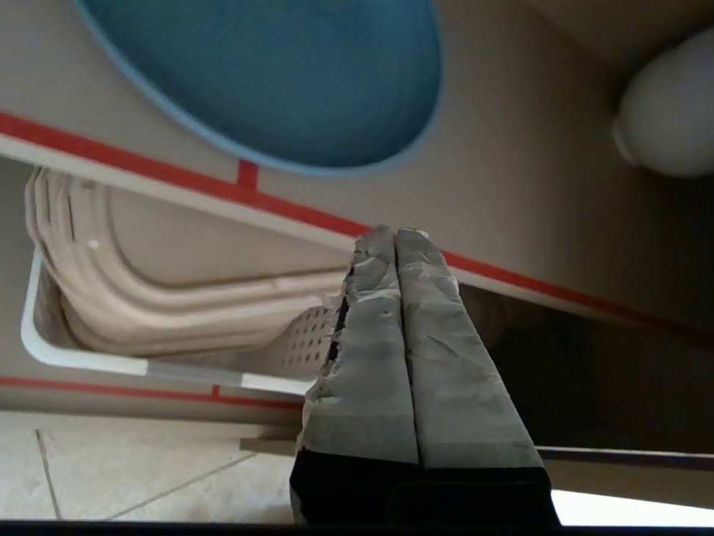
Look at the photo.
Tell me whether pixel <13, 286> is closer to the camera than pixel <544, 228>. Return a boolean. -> false
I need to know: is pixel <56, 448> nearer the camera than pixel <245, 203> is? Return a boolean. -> false
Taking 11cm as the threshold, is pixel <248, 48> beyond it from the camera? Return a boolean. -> true
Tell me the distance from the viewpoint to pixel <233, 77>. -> ~22.0cm
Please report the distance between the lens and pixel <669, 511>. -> ~21.7cm
